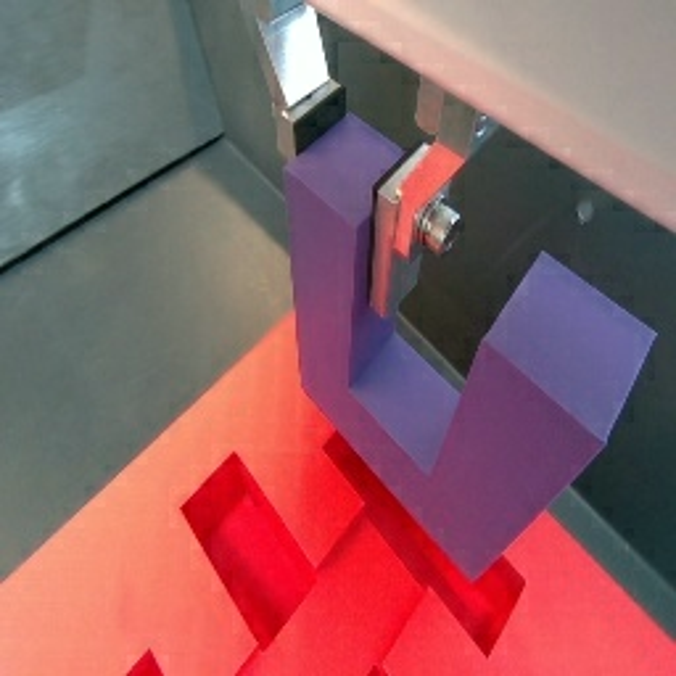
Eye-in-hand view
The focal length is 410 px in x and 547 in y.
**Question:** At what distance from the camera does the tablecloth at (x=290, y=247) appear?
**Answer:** not in frame

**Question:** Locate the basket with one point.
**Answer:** can't see any basket

